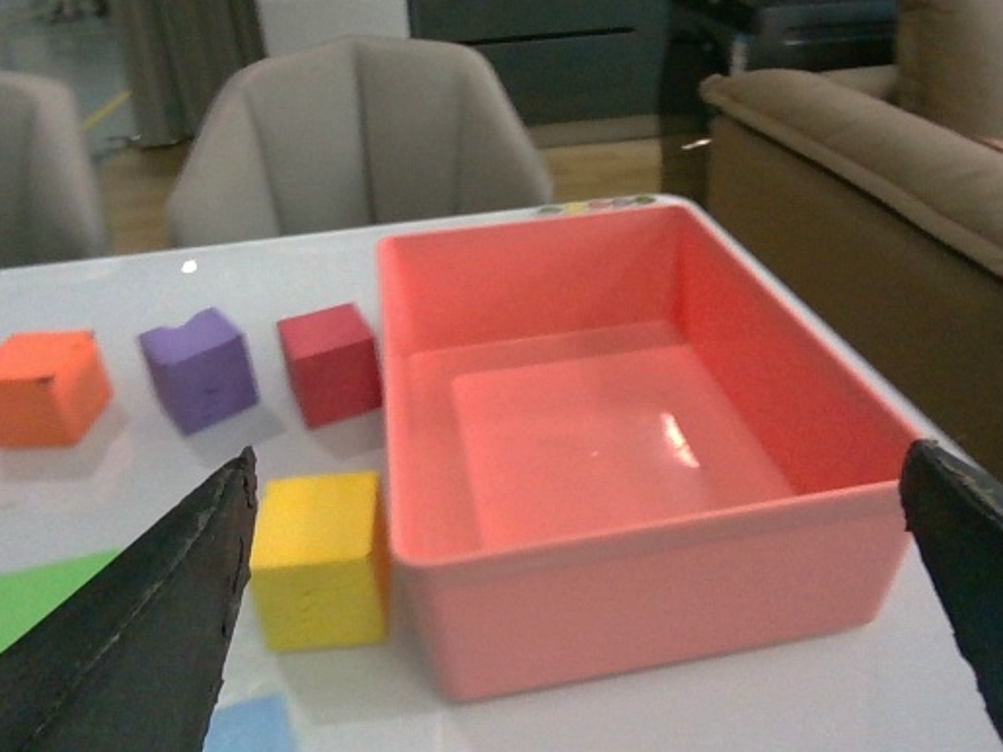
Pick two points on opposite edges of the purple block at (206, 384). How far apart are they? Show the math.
Real size ≈ 7.2 cm
Opposite edges: (185, 326), (219, 419)
Apparent size = √((219 - 185)² + (419 - 326)²) = 99 px
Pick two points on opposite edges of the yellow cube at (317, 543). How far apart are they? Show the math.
Real size ≈ 8.5 cm
Opposite edges: (312, 475), (325, 646)
Apparent size = √((325 - 312)² + (646 - 475)²) = 171 px
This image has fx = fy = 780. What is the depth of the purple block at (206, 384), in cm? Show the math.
Depth = focal length × real size / apparent size = 780 × 7.2 / 99 = 56.7 cm
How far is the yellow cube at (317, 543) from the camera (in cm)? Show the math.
Depth = focal length × real size / apparent size = 780 × 8.5 / 171 = 38.8 cm
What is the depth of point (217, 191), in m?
0.966
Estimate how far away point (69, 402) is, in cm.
54.8
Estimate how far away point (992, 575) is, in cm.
8.2
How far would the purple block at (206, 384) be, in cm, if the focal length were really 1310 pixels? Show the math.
Depth = focal length × real size / apparent size = 1310 × 7.2 / 99 = 95.3 cm
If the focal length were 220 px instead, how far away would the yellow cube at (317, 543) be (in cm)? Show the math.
Depth = focal length × real size / apparent size = 220 × 8.5 / 171 = 10.9 cm
